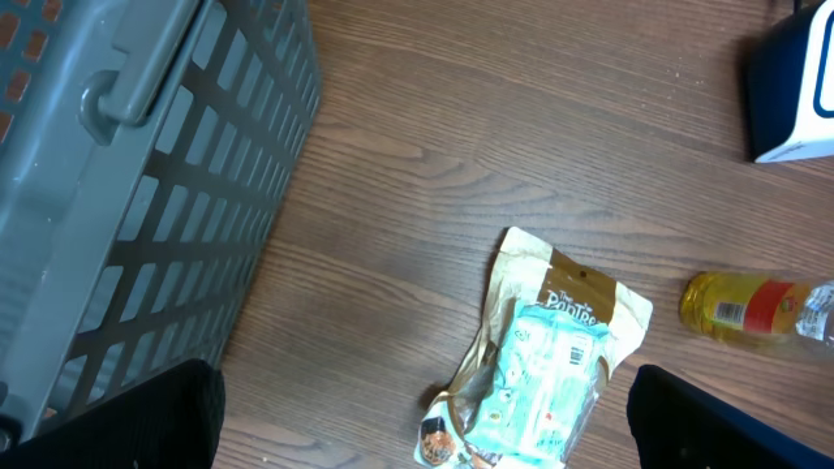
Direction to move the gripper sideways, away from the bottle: left.
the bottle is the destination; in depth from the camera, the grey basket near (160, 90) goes farther
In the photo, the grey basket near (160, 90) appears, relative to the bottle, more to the left.
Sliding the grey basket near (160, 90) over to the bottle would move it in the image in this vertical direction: down.
